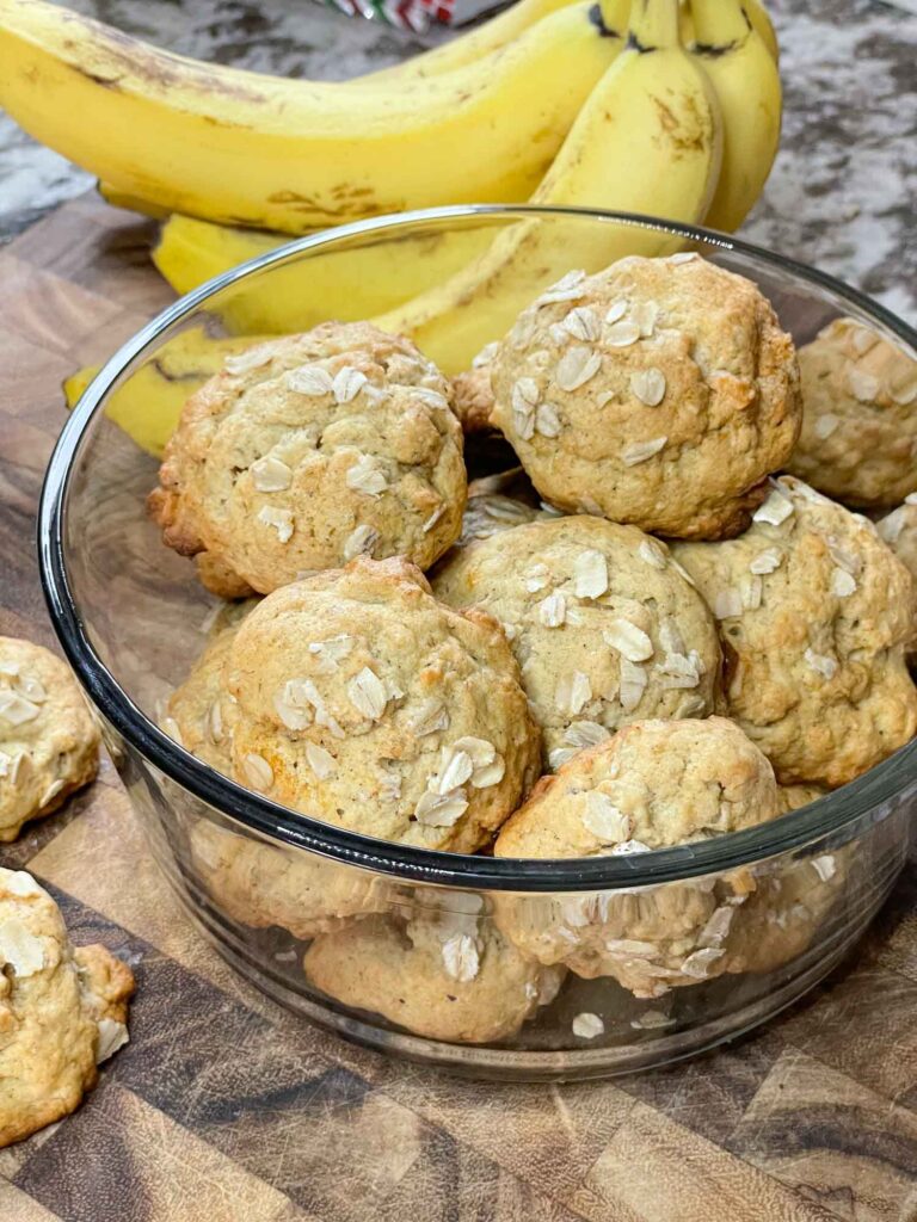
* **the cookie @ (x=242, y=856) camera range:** 0.442 m
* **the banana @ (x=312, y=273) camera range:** 0.554 m
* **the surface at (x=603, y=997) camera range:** 0.448 m
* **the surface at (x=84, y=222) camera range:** 0.687 m
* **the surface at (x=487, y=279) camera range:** 0.570 m
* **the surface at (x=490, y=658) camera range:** 0.441 m
